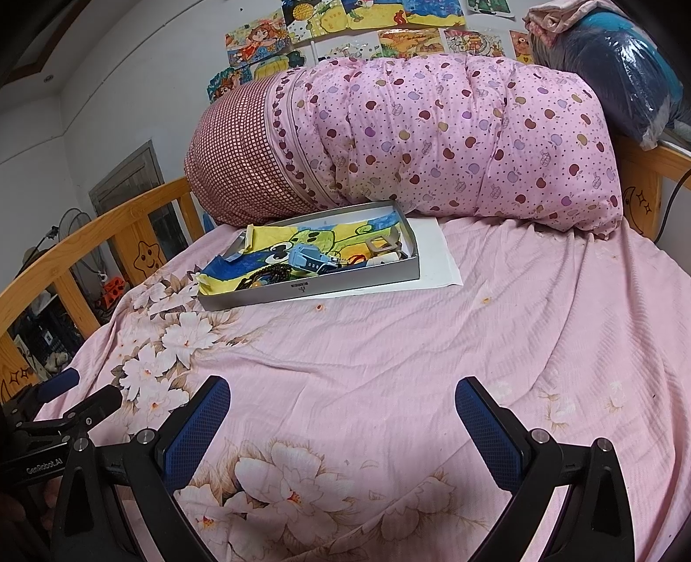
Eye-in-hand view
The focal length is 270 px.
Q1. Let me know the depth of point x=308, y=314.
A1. ~13.4 in

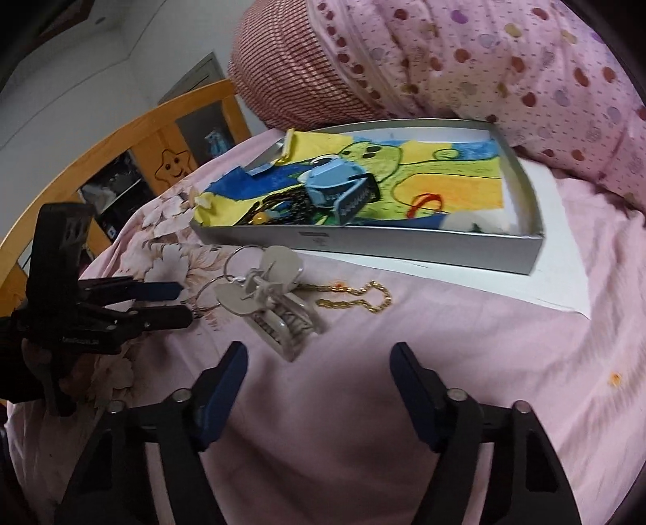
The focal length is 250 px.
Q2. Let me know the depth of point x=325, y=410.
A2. ~4.5 in

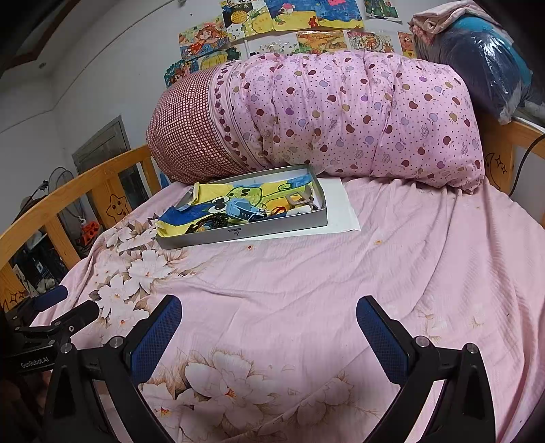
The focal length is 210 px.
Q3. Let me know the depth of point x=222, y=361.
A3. ~7.1 in

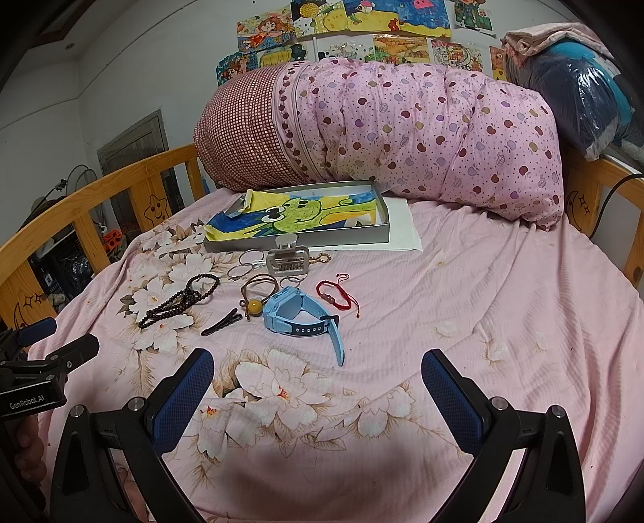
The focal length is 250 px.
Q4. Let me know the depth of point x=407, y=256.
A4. ~14.4 in

